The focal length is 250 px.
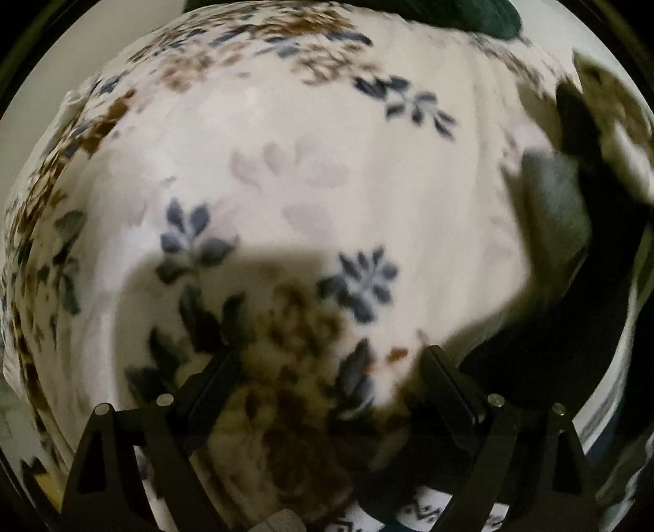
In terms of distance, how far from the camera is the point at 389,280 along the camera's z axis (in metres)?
0.10

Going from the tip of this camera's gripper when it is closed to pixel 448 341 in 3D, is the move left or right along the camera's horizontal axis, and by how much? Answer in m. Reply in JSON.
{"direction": "right", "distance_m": 0.054}

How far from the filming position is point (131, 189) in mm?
119

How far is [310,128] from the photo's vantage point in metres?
0.13

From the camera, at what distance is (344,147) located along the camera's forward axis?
0.12m

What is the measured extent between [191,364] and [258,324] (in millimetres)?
37

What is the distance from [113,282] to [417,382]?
0.539 feet

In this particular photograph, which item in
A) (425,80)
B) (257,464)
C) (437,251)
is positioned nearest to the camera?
(257,464)

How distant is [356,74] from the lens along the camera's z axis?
0.14m

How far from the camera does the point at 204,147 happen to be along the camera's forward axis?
0.12 meters

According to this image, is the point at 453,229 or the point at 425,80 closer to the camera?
the point at 453,229

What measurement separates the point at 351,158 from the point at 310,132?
0.103 feet

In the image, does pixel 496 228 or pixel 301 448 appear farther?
pixel 496 228

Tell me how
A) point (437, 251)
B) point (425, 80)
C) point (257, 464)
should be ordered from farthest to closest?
1. point (425, 80)
2. point (437, 251)
3. point (257, 464)

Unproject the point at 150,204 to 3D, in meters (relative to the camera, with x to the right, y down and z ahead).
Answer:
(-0.104, -0.044, 0.115)

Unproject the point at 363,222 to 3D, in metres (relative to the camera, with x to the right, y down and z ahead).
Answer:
(0.017, -0.026, 0.110)

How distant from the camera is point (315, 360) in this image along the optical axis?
95mm

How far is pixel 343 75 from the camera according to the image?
14.4cm

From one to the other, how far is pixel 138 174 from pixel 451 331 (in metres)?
0.21

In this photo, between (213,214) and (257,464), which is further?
(213,214)

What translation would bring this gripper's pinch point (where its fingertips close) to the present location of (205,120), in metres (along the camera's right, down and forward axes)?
(-0.084, -0.146, 0.002)

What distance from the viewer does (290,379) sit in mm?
93

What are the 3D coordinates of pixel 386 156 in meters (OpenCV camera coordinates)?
(0.033, -0.067, 0.121)

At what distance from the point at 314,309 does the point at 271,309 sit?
0.058 feet

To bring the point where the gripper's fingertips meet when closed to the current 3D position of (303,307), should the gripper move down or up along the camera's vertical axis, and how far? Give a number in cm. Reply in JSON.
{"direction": "up", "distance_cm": 2.3}

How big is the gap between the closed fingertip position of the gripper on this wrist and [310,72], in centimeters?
20.0

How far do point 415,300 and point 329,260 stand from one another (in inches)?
1.62
